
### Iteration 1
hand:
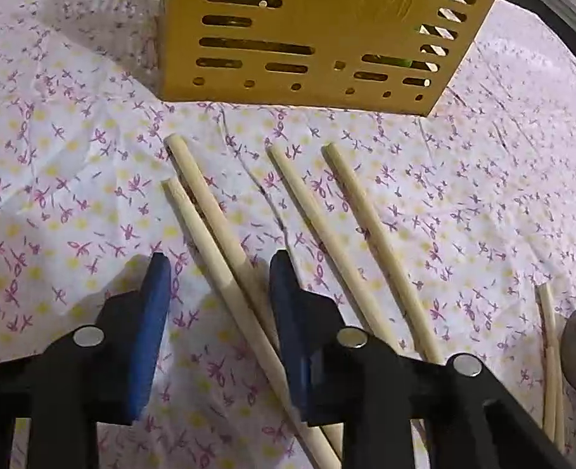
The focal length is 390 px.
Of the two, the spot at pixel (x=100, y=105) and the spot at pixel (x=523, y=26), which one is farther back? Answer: the spot at pixel (x=523, y=26)
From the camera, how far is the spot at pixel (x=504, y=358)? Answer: 14.8 centimetres
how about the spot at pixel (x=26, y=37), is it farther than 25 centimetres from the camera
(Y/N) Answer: N

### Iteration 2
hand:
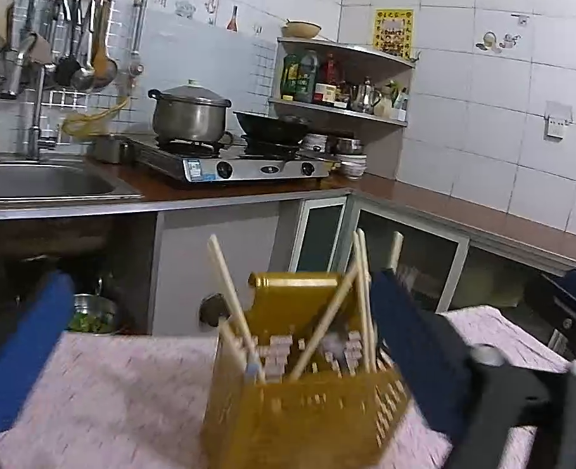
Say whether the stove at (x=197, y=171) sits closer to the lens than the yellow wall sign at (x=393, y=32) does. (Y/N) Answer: Y
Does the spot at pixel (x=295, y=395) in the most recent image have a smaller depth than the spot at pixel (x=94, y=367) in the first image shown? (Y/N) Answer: N
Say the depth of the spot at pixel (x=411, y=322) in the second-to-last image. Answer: 14.3 centimetres
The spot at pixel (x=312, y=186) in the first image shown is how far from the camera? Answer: 15.8 centimetres
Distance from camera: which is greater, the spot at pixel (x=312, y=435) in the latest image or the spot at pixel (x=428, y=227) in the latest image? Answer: the spot at pixel (x=428, y=227) in the latest image
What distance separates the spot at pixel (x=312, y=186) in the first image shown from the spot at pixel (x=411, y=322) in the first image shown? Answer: 6.7 centimetres
